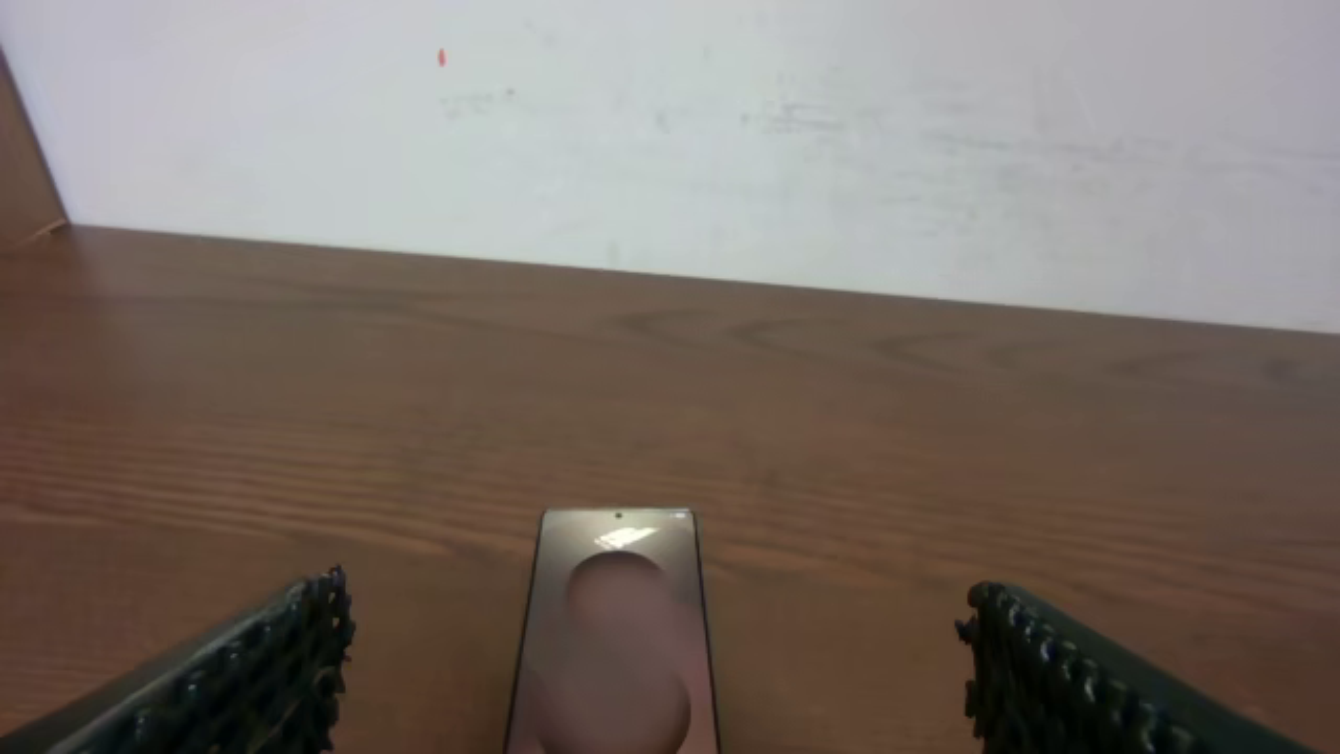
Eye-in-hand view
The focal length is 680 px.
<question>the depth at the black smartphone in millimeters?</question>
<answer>276mm.</answer>
